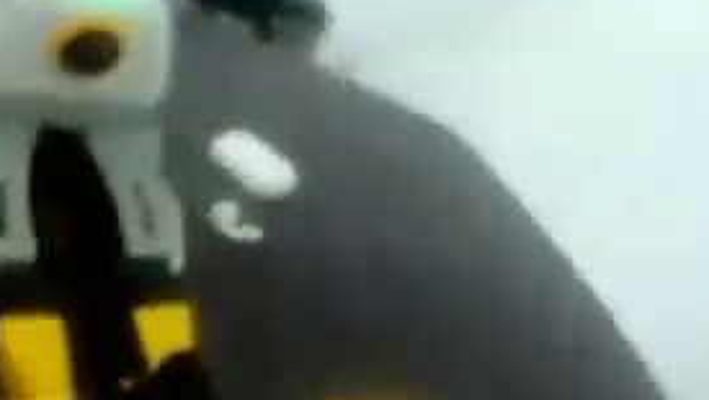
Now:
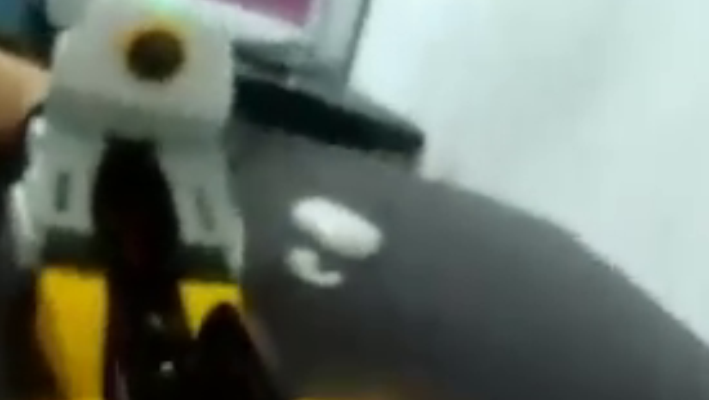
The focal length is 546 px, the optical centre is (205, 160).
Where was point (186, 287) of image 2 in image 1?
[139, 314]
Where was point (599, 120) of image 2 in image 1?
[516, 42]
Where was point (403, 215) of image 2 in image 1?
[316, 145]
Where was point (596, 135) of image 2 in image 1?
[511, 57]
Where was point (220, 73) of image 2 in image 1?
[168, 68]
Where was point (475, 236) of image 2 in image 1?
[383, 156]
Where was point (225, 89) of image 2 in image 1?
[172, 82]
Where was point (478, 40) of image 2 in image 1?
out of view
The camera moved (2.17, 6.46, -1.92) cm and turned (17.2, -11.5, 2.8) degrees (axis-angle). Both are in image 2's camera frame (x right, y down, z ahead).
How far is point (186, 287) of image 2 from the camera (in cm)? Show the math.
In image 1: (139, 314)
Lens distortion: small
With the camera's turn undone = (139, 314) rotated by (-17.2, 11.5, -2.8) degrees = (261, 514)
Disparity in y = 514 - 287 = 227 px
Pixels from centre = 514 - 160 = 354 px
Depth = (focal length · move down - pixels from centre · move ahead) / disparity = (546 · 6.46 - 354 · (-1.92)) / 227 = (3527.16 - (-679.68)) / 227 = 4206.84 / 227 = 18.5 cm
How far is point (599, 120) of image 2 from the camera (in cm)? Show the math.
In image 1: (516, 42)
Lens distortion: too large to triangulate
Depth ≈ 69.6 cm
